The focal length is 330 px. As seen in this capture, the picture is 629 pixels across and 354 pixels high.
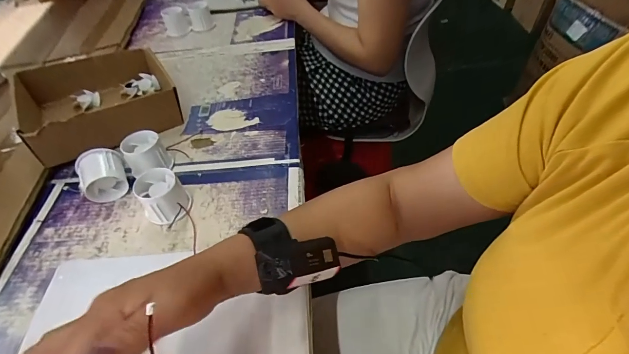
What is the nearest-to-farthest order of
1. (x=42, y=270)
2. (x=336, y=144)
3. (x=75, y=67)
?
(x=42, y=270)
(x=75, y=67)
(x=336, y=144)

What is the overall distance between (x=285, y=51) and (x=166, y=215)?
1.457ft

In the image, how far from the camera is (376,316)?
45.3 cm

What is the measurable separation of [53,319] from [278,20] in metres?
0.720

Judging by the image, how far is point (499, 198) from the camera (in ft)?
0.863

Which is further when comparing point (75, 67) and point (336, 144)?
point (336, 144)

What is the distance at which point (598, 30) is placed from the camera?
3.742 feet

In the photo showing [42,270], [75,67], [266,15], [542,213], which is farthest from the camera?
[266,15]

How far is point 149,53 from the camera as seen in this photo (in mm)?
585

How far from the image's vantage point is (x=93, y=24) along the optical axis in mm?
1000

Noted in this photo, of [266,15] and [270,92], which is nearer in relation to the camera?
[270,92]

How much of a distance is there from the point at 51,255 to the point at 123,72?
360 millimetres

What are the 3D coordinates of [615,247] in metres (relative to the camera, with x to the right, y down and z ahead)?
(0.161, 0.038, 0.176)

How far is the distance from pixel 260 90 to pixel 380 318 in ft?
1.421

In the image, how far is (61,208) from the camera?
0.447 metres

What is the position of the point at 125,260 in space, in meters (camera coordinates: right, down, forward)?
(-0.223, 0.098, 0.383)

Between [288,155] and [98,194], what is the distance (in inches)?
10.41

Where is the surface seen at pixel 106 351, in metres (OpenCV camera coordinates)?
(-0.105, 0.088, 0.164)

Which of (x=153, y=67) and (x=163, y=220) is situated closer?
(x=163, y=220)

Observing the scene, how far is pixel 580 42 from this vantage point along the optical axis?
1.160 meters

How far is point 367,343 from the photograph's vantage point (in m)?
0.439

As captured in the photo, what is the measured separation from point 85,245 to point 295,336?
28.7 centimetres

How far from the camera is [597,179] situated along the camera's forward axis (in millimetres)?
194
